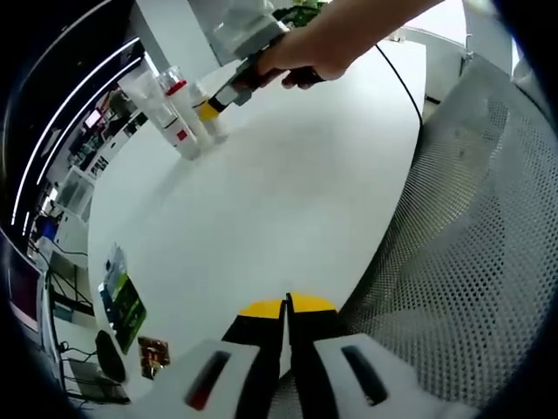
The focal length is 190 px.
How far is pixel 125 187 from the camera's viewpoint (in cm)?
35.5

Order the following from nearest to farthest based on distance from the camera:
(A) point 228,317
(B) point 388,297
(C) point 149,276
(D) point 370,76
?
(B) point 388,297
(A) point 228,317
(C) point 149,276
(D) point 370,76

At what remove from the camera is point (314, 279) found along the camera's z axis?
143 mm

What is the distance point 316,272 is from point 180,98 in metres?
0.314

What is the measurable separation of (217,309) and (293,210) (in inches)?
4.82

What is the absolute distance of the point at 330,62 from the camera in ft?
0.439

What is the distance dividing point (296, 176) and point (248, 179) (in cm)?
6.2

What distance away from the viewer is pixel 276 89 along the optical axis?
14.50 inches

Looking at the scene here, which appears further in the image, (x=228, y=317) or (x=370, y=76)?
(x=370, y=76)

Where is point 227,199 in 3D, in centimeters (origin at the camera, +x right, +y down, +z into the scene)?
(-6.5, -1.2, 21.5)

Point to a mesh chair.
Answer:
(471, 228)

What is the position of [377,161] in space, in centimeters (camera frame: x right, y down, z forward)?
(10.9, -5.5, 18.7)

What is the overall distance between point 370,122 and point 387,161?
83 mm

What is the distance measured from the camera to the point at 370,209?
16.1 cm

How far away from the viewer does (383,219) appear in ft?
0.498

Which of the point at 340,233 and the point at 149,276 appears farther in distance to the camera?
the point at 149,276

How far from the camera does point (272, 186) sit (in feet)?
0.677

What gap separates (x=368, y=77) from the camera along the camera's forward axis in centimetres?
32.2
